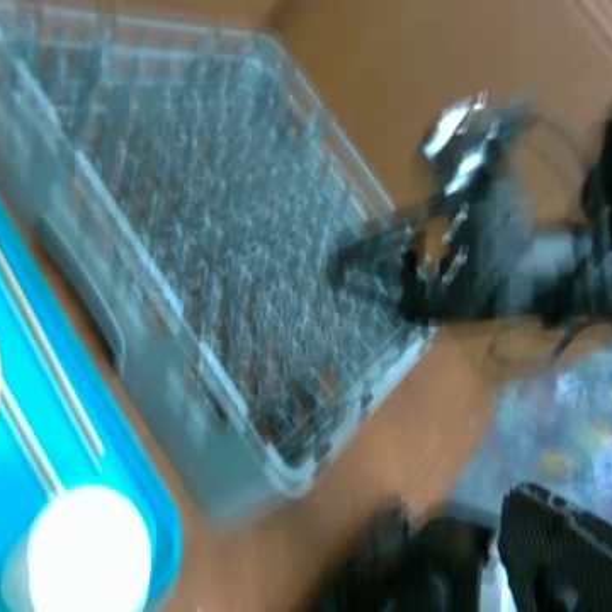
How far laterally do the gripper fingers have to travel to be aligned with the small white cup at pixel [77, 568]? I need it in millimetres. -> Left 93 mm.
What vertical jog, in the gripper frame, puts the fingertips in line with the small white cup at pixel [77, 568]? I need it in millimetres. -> Down 203 mm.
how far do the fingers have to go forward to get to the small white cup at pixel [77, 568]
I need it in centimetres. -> 14.8 cm.
